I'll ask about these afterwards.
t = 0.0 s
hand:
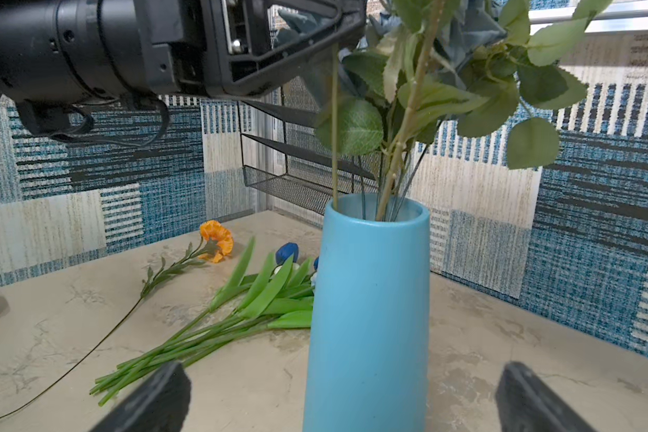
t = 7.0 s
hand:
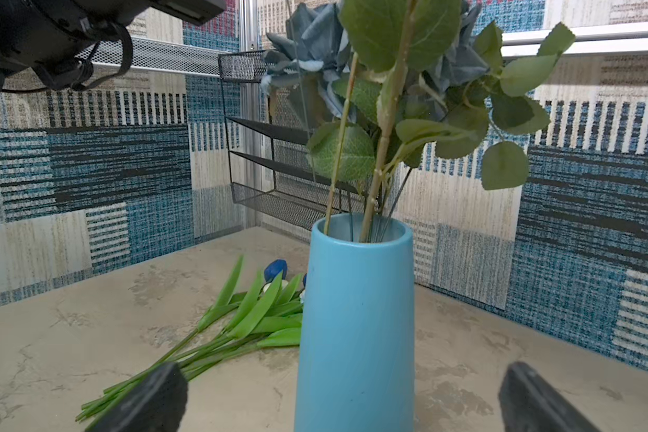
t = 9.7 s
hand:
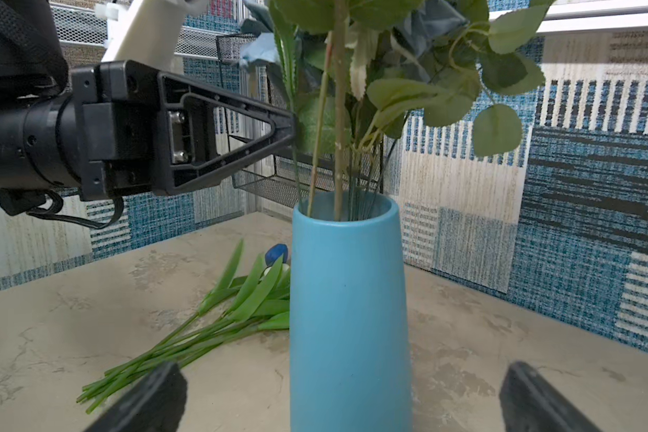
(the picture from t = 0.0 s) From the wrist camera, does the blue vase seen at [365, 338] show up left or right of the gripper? right
